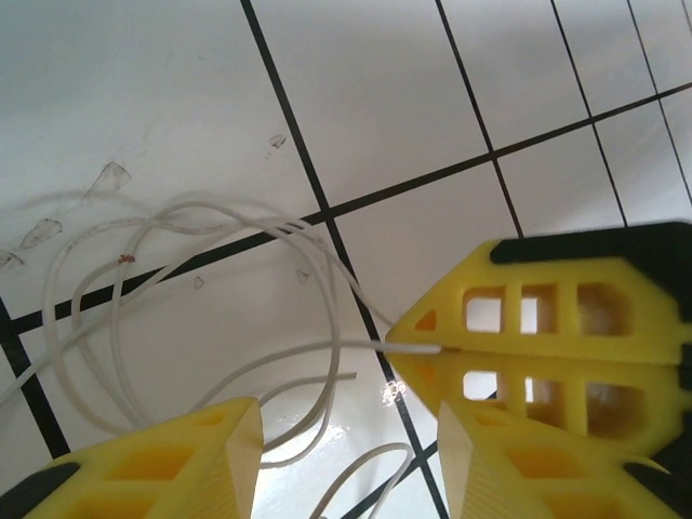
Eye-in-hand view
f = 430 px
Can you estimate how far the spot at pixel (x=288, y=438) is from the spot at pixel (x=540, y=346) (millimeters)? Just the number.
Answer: 88
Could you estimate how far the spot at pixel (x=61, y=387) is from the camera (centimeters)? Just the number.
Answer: 11.0
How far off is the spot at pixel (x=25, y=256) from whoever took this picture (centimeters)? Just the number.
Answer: 11.0
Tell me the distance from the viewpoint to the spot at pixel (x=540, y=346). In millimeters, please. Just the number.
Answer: 87
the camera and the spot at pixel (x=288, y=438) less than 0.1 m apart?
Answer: No.
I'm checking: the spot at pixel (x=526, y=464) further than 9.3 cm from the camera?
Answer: No.
